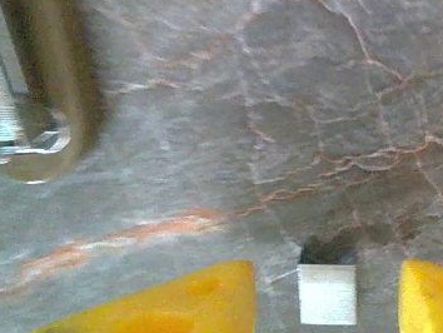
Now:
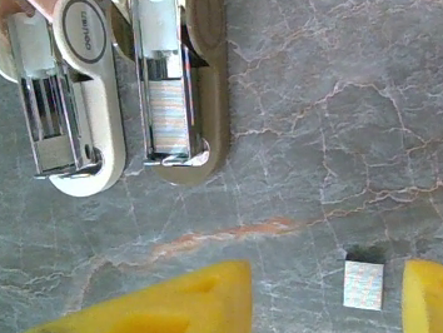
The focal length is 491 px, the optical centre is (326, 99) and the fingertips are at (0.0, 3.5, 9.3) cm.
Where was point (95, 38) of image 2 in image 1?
out of view
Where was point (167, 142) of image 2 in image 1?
out of view
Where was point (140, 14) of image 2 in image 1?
out of view
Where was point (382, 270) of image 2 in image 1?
[354, 270]
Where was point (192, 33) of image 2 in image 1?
out of view
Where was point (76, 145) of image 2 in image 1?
out of view
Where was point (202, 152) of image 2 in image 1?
[49, 131]
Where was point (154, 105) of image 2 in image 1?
out of view
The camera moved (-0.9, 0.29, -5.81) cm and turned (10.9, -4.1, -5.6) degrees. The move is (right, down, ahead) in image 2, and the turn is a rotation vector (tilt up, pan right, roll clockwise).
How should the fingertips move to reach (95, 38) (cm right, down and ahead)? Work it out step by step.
Same point in image 1: out of view, so can't triangulate
Depth by eye ≈ 16.3 cm
Right of the camera = (x - centre x) * depth / focal length = (95 - 326) * 16.3 / 491 = -7.7 cm
Down from the camera = (y - centre y) * depth / focal length = (38 - 99) * 16.3 / 491 = -2.0 cm
From the fingertips = (right, down, depth) - fingertips = (-7.7, -2.0, 16.3) - (0.0, 3.5, 9.3) = (-7.7, -5.5, 7.0) cm
Between the fingers? no
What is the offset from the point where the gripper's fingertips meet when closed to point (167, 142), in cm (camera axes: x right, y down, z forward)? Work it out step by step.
Same point in image 1: out of view, so can't triangulate
Depth by eye ≈ 15.0 cm
Right of the camera = (x - centre x) * depth / focal length = (167 - 326) * 15.0 / 491 = -4.9 cm
Down from the camera = (y - centre y) * depth / focal length = (142 - 99) * 15.0 / 491 = 1.3 cm
From the fingertips = (right, down, depth) - fingertips = (-4.9, 1.3, 15.0) - (0.0, 3.5, 9.3) = (-4.9, -2.2, 5.7) cm
Between the fingers? no
